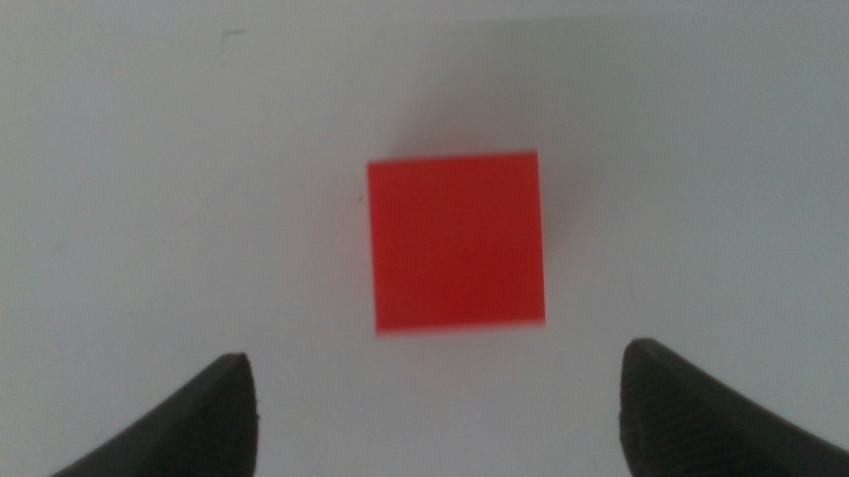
**How wide do my fingers need to spread to hold the red cube?
1. 1.0 in
2. 1.9 in**
2

**At what distance from the camera does the red cube appear?
1. 6.7 in
2. 14.1 in**
1

